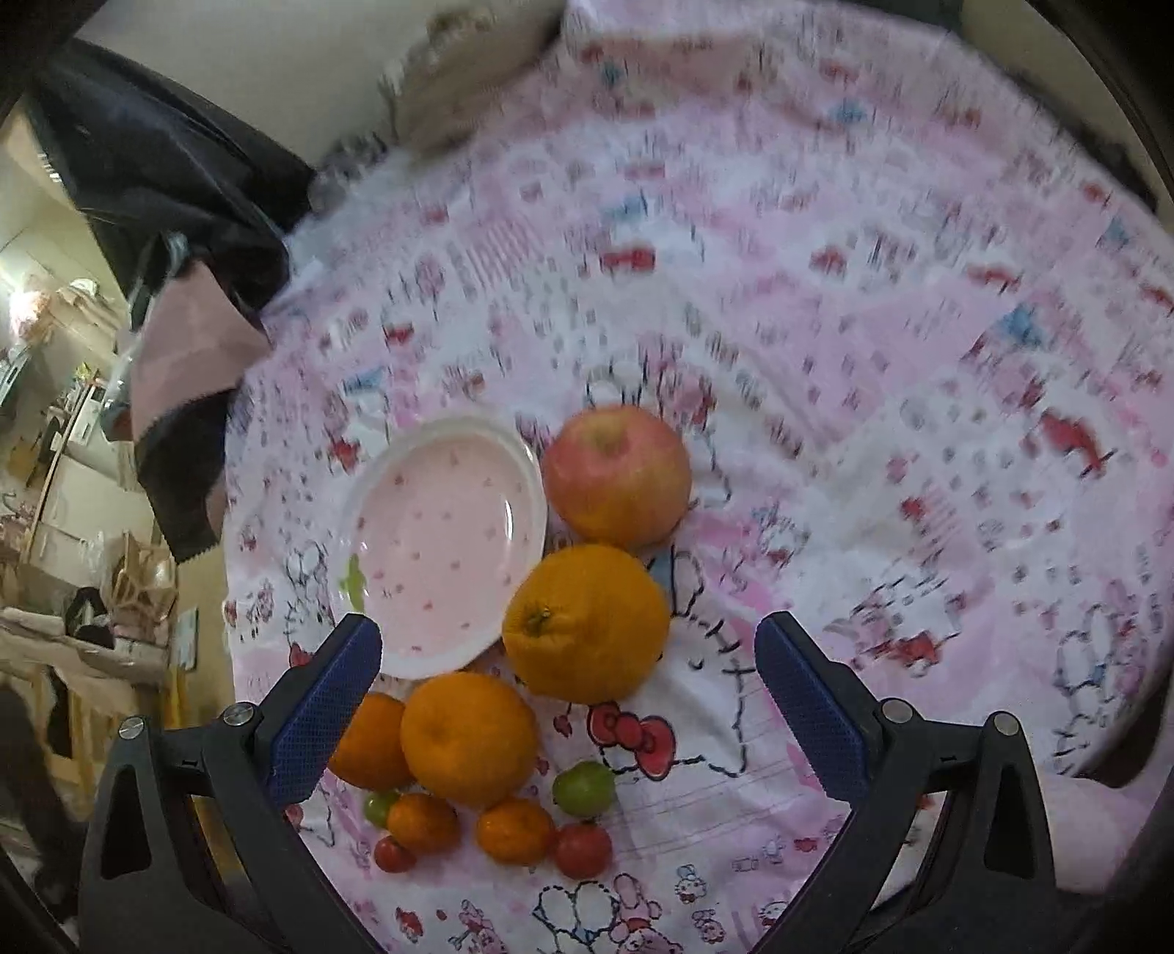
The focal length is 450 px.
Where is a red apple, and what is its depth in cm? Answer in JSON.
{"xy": [617, 478], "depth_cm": 22.4}
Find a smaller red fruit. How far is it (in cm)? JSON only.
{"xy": [580, 846], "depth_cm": 18.3}
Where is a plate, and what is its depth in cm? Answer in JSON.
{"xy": [442, 534], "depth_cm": 33.4}
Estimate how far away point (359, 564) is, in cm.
34.0
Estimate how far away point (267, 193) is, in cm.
87.8
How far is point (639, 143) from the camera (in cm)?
43.0
